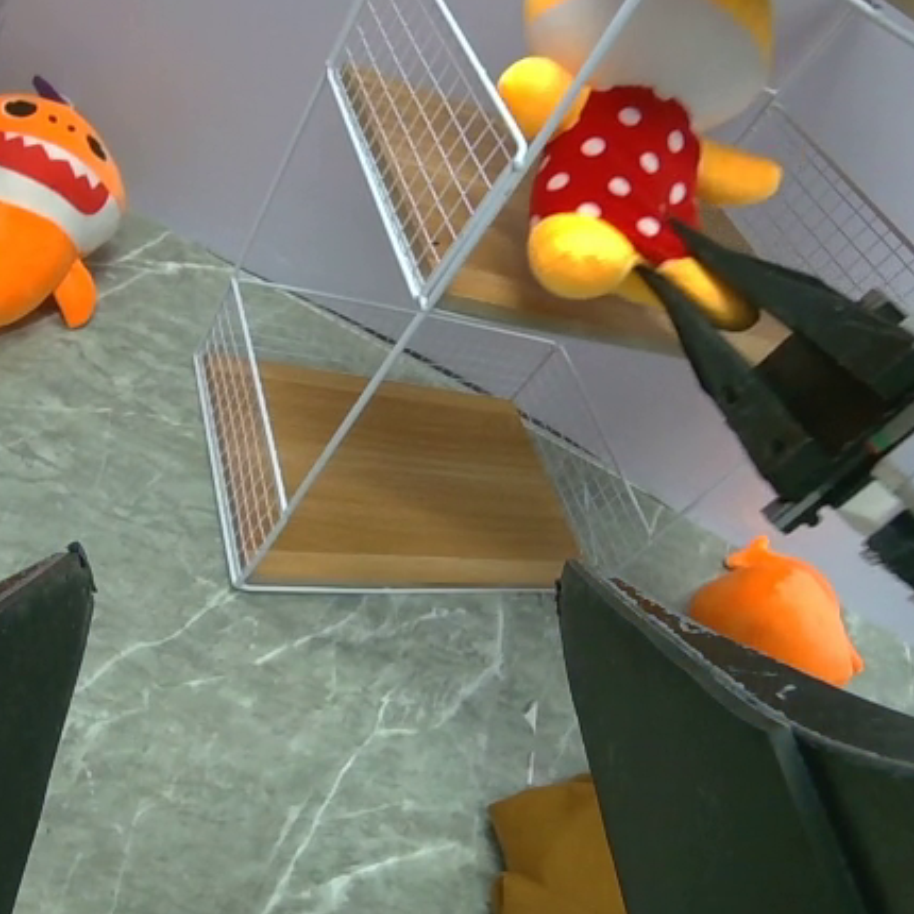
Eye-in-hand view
(1) If the camera pans left, will the yellow toy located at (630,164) drift toward the middle of the frame?
Solution: No
(2) Suppose the picture were reflected as in a mirror. Where would the yellow toy sit relative to the gripper, right or left?
Solution: Left
